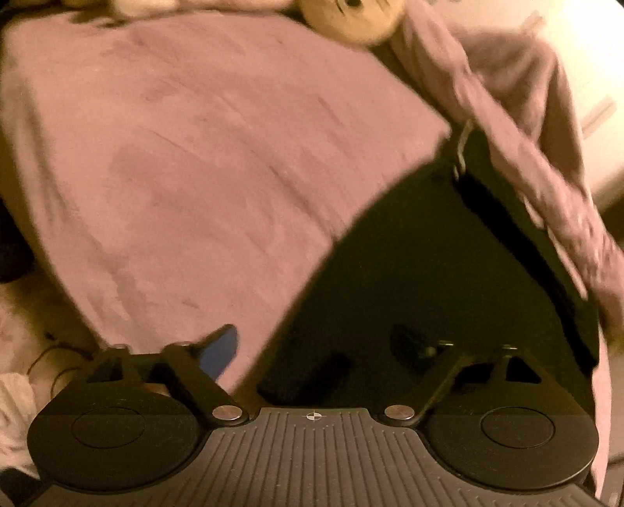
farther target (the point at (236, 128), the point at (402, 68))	The point at (402, 68).
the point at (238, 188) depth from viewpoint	7.3 inches.
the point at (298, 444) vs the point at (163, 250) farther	The point at (163, 250).
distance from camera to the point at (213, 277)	6.0 inches.
